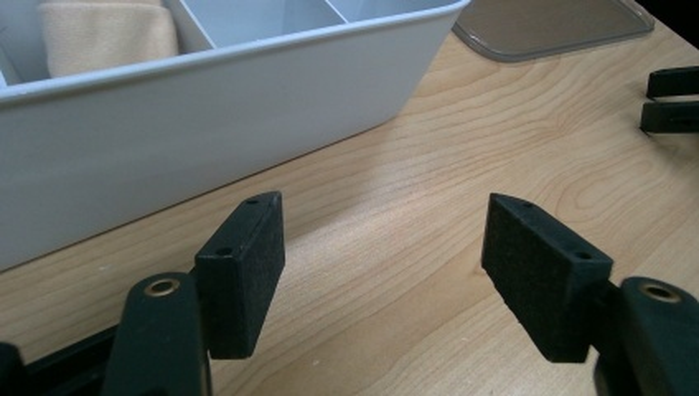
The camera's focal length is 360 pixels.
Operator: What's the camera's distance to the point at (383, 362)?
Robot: Roughly 14.3 cm.
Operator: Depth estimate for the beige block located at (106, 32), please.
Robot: Maybe 12.7 cm.
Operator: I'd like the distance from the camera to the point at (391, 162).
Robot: The point at (391, 162) sits about 20.1 cm away.
